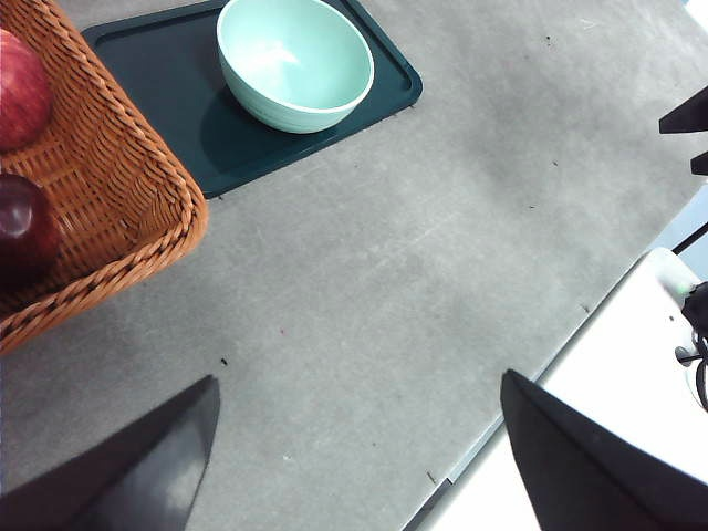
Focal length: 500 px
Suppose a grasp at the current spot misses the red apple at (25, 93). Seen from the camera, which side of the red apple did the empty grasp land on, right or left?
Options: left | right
right
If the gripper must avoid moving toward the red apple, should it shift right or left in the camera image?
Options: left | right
right
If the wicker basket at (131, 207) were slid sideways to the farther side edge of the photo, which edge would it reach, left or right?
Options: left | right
right
